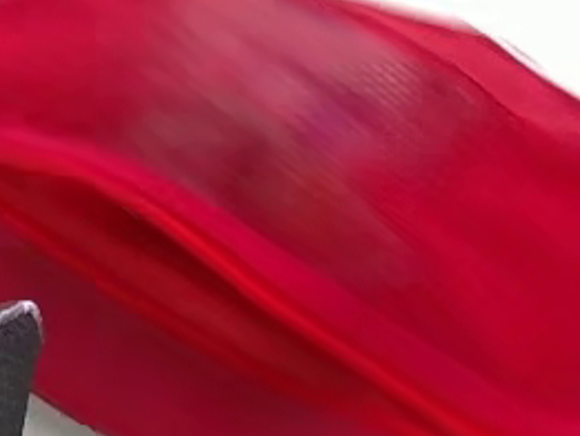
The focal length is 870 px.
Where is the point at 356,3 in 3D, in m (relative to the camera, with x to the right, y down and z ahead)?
(0.023, -0.074, 0.310)

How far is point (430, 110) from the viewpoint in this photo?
269mm

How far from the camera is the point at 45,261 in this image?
225 mm

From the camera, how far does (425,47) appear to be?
0.287m

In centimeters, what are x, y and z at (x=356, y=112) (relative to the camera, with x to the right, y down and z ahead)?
(2.0, -3.1, 26.5)

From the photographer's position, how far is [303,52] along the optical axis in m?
0.281

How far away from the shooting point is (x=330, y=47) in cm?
28.4

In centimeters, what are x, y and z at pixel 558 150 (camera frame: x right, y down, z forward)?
(8.0, -2.0, 26.5)

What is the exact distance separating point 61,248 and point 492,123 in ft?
0.439

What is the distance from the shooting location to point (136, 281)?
218mm

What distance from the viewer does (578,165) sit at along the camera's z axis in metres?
0.262

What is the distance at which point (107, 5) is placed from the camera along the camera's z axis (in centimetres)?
29.1

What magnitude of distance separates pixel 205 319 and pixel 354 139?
77 millimetres

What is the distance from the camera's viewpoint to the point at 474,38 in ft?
0.987
